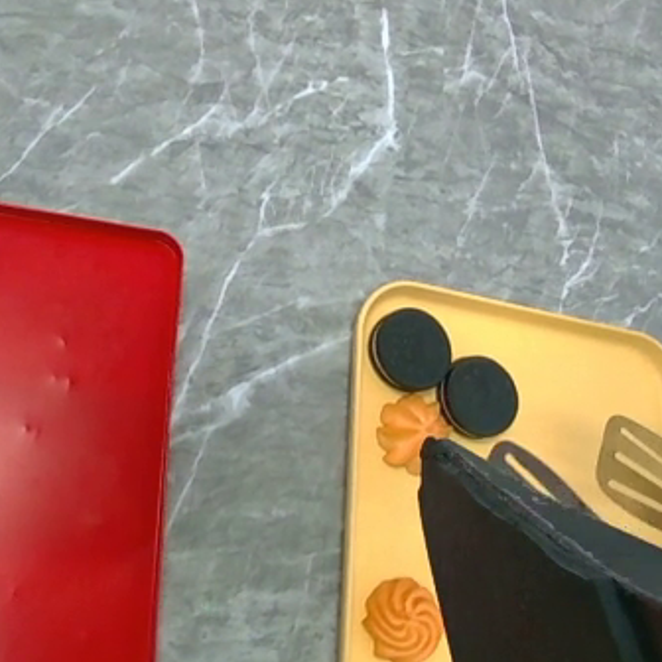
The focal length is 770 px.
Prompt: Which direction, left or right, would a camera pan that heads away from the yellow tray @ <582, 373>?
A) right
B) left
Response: B)

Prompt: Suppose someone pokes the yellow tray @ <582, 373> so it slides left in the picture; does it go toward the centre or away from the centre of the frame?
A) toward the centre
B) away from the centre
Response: A)

